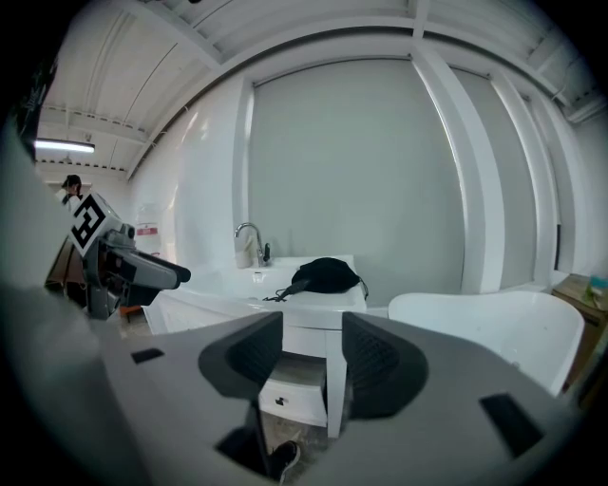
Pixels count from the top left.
1. Need the closer of the surface at <289, 113> and the surface at <434, 275> to the camera. Format: JSON
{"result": "surface at <434, 275>"}
2. In this image, which is closer: the surface at <238, 189> or the surface at <222, 272>? Format: JSON
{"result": "surface at <222, 272>"}
3. Work out how far the surface at <328, 191> is from the camera's viewpoint. In metres, please. Roughly is fine. Format: JSON
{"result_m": 0.90}
4. 2 metres — is the surface at <253, 191> closer than that to the camera? Format: JSON
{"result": true}
5. What's the distance from my viewpoint to the surface at <250, 163>, in metres? Roughly is fine. Format: JSON
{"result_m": 1.04}
6. Work out how far the surface at <434, 275> is from the surface at <222, 272>. In metres, please. Roughly is fine. Format: JSON
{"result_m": 1.38}
